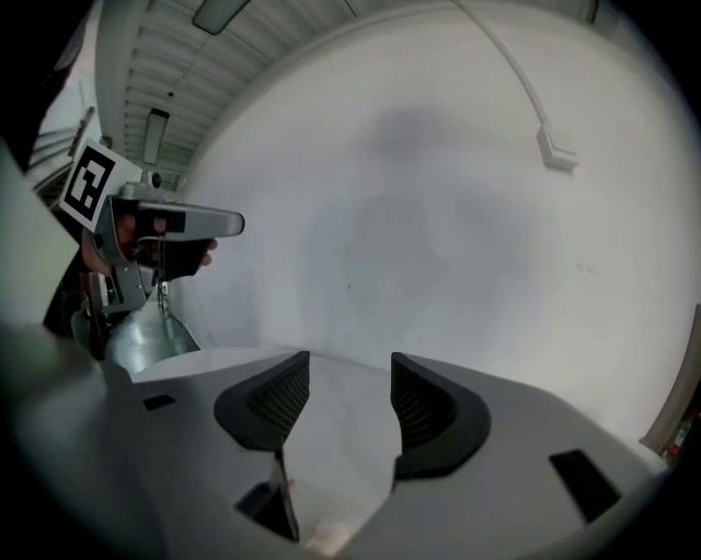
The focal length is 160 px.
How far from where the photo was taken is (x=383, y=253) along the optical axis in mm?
395

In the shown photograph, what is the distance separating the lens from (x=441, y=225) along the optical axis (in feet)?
1.080

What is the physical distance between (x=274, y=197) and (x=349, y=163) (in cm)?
33.0

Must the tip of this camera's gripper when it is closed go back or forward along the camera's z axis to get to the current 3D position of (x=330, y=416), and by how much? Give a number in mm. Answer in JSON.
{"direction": "forward", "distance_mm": 166}

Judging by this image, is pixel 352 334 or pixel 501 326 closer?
pixel 501 326

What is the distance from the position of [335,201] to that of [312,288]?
26.7cm

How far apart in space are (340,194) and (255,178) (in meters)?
0.494

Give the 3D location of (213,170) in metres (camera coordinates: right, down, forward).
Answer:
(-1.077, -0.805, 0.944)

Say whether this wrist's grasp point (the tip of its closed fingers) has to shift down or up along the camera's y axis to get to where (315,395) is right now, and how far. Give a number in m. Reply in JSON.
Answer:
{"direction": "down", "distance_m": 0.223}

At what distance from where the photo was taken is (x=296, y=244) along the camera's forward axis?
20.72 inches

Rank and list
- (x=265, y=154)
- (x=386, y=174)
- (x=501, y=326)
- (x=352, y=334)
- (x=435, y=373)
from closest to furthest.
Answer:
(x=435, y=373), (x=501, y=326), (x=386, y=174), (x=352, y=334), (x=265, y=154)

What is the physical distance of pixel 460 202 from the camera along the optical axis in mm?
306

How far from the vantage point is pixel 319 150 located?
0.467m

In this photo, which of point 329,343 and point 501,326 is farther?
point 329,343

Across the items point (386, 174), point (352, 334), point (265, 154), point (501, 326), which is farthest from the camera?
point (265, 154)

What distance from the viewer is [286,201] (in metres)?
0.542

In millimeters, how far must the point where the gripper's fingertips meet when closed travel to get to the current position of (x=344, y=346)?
399

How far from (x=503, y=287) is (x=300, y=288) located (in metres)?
0.548

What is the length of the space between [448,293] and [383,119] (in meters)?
0.489

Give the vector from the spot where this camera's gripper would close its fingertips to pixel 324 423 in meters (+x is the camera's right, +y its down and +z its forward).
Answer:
(-0.045, 0.235, 0.147)

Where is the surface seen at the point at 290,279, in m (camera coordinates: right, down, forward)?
(-0.208, 0.020, 0.551)

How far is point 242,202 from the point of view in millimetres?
693

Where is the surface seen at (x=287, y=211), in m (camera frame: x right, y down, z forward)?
(-0.224, -0.216, 0.541)

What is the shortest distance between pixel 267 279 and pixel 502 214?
74.5cm

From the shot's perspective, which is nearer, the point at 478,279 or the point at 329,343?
the point at 478,279

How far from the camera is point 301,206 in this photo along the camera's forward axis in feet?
1.665

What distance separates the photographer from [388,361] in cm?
41.0
